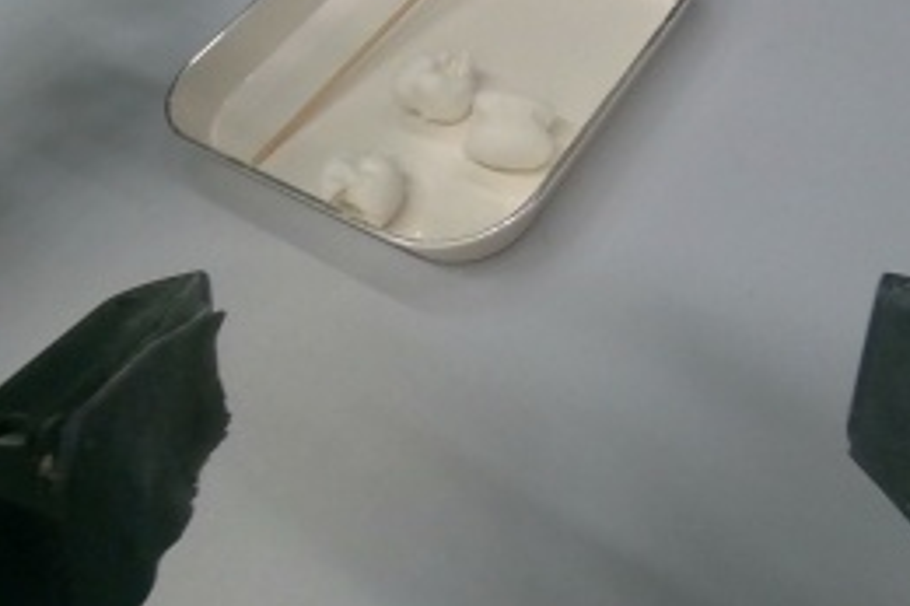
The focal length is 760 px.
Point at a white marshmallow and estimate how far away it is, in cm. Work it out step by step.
Location: (362, 183)
Edges: (323, 190), (404, 190)
Span in the image = 404 - 323 = 81 px
Actual span ≈ 2.4 cm
Distance from the camera = focal length * actual span / span in the image = 760 * 2.4 / 81 = 22.5 cm
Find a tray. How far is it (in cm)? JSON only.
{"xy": [558, 1], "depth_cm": 27.3}
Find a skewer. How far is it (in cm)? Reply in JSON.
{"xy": [295, 124], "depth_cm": 26.6}
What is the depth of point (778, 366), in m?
0.181
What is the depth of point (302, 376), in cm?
21.2
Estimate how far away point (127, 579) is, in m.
0.072
